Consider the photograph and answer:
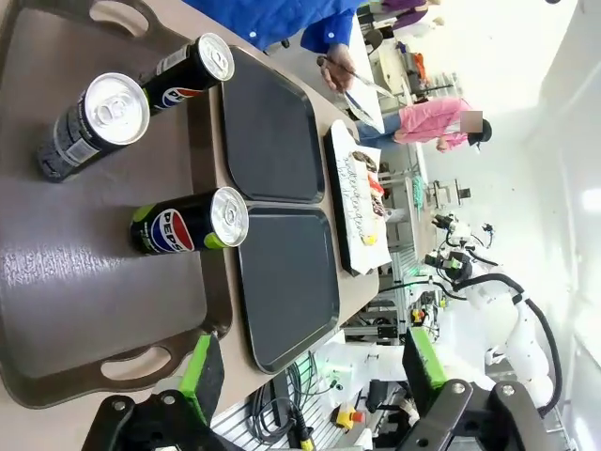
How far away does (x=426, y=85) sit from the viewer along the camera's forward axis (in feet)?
11.751

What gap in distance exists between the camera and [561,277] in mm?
2913

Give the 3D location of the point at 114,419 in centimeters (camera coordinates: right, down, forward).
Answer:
(-6.1, 6.2, 8.7)

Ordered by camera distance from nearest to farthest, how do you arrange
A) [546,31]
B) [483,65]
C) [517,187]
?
[546,31] → [483,65] → [517,187]

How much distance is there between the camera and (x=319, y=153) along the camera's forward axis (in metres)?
0.773

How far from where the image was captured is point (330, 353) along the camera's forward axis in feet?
3.373

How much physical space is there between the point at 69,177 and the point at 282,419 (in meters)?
0.718

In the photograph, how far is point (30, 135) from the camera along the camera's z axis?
223 millimetres

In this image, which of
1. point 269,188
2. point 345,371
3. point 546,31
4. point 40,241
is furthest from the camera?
point 546,31

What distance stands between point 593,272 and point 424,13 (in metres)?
3.205

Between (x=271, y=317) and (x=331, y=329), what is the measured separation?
219mm

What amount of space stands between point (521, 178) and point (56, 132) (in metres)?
4.241

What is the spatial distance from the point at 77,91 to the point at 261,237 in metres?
0.344

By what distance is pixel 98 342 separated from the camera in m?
0.265

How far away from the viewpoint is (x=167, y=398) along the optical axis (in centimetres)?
10.5

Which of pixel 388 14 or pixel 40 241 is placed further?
pixel 388 14

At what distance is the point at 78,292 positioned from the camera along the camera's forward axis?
256mm

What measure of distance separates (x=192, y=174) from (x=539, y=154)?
13.569 feet

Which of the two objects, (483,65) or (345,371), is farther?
(483,65)

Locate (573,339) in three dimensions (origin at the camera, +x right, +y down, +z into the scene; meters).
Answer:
(2.845, 1.144, 2.587)

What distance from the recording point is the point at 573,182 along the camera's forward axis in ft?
8.904

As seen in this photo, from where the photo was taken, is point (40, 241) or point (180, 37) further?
point (180, 37)

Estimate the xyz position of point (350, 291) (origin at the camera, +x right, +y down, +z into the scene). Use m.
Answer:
(0.129, 0.159, 0.860)
